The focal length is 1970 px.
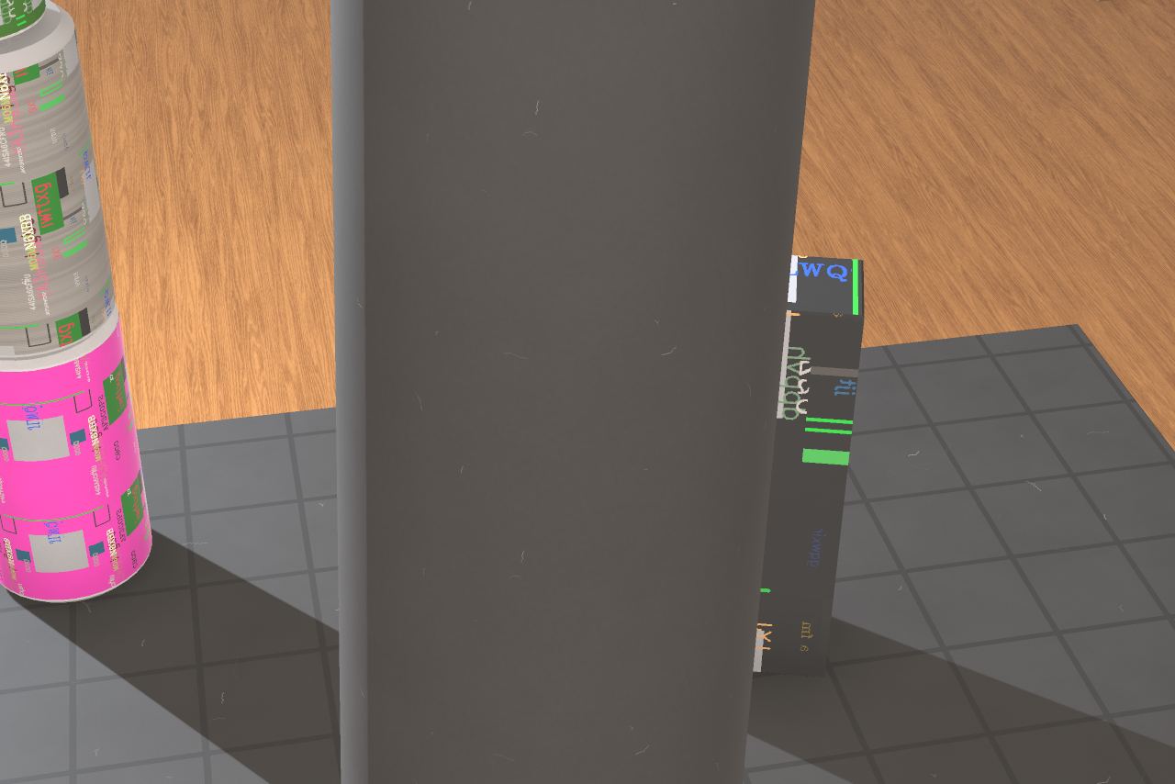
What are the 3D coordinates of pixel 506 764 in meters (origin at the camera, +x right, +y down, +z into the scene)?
(-0.012, 0.055, 0.293)

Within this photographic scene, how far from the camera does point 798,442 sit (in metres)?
0.709

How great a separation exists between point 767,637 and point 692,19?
53.8cm

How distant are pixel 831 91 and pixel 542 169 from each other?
8.805 ft

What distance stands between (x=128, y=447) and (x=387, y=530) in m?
0.521

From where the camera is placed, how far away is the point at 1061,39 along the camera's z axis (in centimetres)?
303.4

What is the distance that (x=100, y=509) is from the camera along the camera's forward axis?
0.782 metres

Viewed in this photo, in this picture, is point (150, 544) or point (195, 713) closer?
point (195, 713)

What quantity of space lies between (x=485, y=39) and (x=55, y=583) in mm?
593

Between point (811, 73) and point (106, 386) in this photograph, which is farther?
point (811, 73)

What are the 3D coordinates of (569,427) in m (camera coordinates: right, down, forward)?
(-0.002, 0.005, 0.269)

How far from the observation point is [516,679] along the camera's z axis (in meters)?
0.287

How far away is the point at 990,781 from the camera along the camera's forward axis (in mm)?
729

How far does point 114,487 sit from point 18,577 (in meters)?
0.057

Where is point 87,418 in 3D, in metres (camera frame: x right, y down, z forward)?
(-0.192, 0.010, 0.757)

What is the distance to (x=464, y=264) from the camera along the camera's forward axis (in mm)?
262

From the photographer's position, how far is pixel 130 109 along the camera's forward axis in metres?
2.805

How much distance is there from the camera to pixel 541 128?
0.822 feet

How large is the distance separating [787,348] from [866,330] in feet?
5.560

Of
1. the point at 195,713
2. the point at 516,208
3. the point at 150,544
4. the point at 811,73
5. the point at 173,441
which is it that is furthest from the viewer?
the point at 811,73

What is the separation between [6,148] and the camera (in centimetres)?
67.8

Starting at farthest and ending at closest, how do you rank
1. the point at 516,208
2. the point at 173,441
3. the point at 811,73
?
1. the point at 811,73
2. the point at 173,441
3. the point at 516,208

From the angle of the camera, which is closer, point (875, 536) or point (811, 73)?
point (875, 536)
